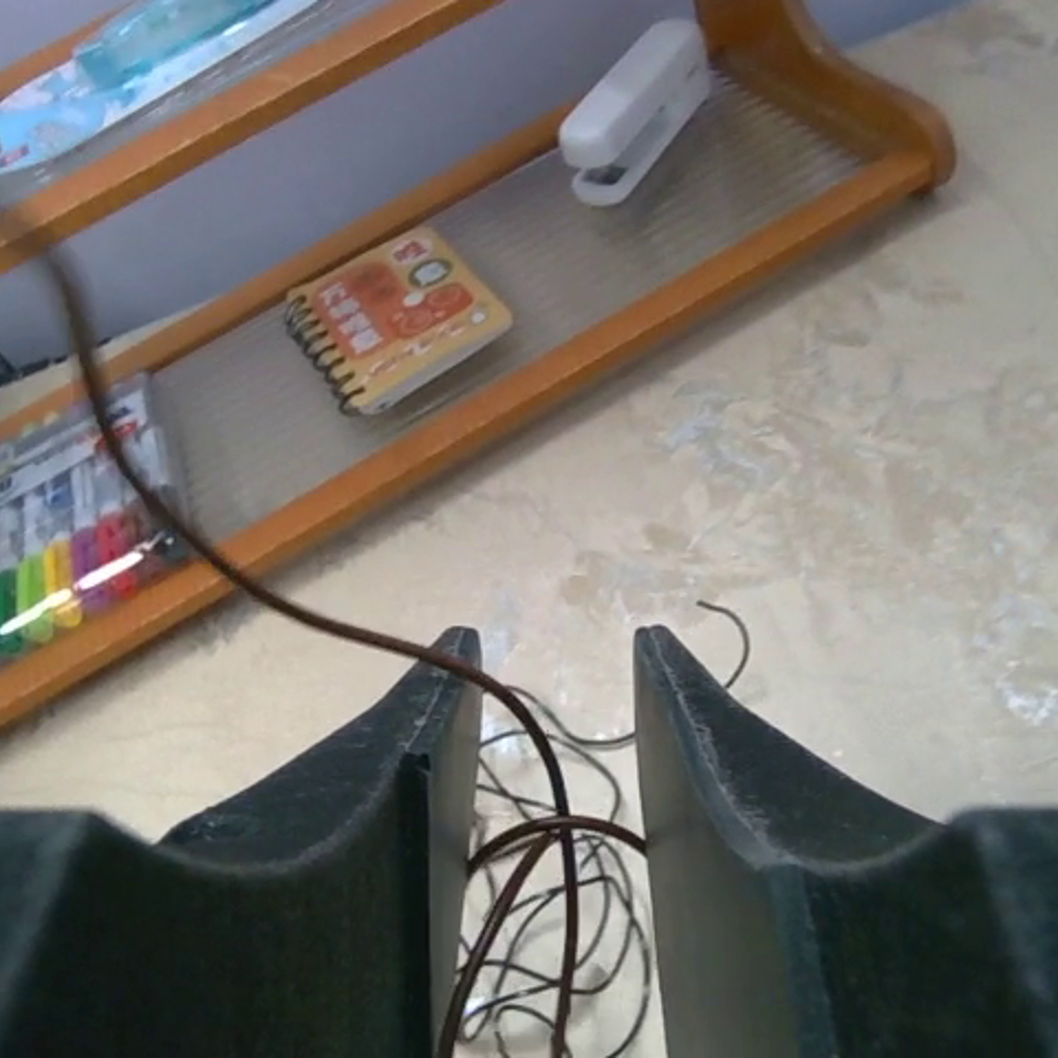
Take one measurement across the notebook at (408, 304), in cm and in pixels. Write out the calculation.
Actual span ≈ 8.5 cm
Edge pixels: (314, 364), (469, 267)
Apparent span = sqrt((469 - 314)^2 + (364 - 267)^2) = 183 px
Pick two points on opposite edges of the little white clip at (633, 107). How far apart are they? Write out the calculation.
Actual span ≈ 4.5 cm
Edge pixels: (601, 81), (673, 139)
Apparent span = sqrt((673 - 601)^2 + (139 - 81)^2) = 92 px
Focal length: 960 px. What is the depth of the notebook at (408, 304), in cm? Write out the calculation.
Depth = focal length * actual span / apparent span = 960 * 8.5 / 183 = 44.6 cm
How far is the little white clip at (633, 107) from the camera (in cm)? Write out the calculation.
Depth = focal length * actual span / apparent span = 960 * 4.5 / 92 = 47.0 cm
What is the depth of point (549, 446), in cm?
40.5
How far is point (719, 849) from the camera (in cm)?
6.5
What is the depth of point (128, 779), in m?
0.37
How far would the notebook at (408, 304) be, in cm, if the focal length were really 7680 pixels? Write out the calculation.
Depth = focal length * actual span / apparent span = 7680 * 8.5 / 183 = 356.7 cm
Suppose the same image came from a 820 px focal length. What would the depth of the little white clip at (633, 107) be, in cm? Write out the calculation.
Depth = focal length * actual span / apparent span = 820 * 4.5 / 92 = 40.1 cm
